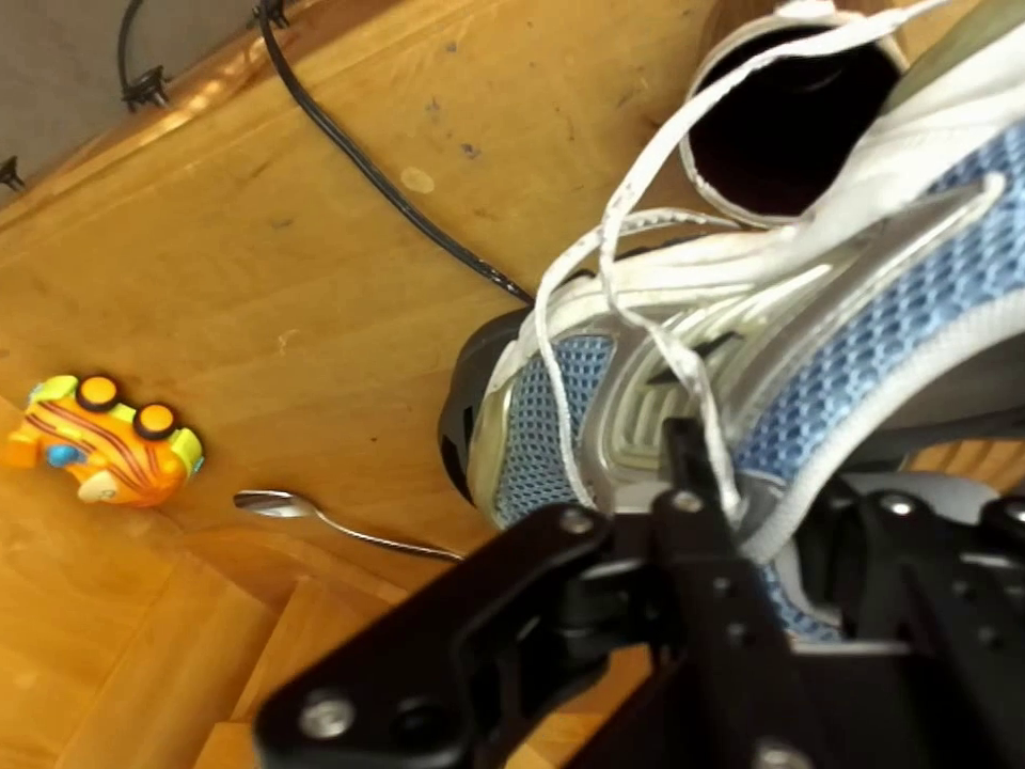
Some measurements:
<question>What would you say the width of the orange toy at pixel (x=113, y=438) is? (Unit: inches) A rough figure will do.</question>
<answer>~3 in</answer>
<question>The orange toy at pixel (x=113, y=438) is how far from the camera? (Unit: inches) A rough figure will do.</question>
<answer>~23 in</answer>
